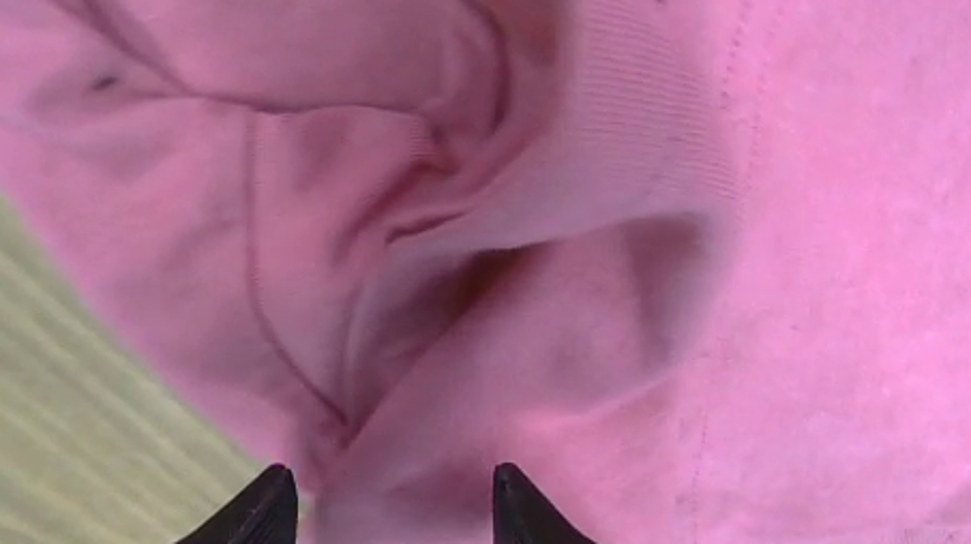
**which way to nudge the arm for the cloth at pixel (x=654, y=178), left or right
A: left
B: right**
B

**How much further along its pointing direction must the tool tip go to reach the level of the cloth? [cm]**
2.1 centimeters

